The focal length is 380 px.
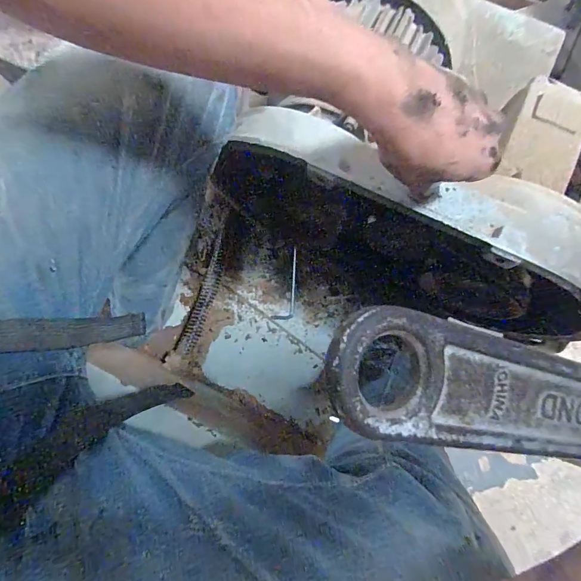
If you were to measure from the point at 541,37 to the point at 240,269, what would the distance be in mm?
715

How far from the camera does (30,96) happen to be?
0.27m

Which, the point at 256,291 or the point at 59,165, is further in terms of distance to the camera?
the point at 256,291

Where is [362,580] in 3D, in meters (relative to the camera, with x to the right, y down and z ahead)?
(0.033, 0.130, 0.169)

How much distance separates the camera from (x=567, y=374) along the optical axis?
134 mm

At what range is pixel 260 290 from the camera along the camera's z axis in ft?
2.10

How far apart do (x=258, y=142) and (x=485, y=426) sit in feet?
1.01

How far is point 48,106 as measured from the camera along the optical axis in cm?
27.5

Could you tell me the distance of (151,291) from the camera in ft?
1.61

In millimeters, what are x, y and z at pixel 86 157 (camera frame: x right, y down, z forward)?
(-155, -101, 285)

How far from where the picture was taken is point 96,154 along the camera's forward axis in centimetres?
28.8

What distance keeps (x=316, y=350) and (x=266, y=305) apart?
0.11 metres

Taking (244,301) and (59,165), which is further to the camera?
(244,301)

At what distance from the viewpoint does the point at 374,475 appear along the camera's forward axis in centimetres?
22.6

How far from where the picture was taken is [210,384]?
609mm

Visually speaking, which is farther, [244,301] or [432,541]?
[244,301]

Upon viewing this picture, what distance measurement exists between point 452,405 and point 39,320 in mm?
284

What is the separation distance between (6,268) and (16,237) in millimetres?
23

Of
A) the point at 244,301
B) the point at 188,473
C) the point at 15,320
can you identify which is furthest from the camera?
the point at 244,301

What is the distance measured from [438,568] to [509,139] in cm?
42.8

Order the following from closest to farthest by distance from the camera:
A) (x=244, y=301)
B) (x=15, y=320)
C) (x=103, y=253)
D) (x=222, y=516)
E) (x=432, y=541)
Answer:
(x=432, y=541)
(x=222, y=516)
(x=15, y=320)
(x=103, y=253)
(x=244, y=301)

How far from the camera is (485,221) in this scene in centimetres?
33.4

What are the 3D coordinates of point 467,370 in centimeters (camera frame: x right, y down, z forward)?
(5.6, 2.5, 11.9)
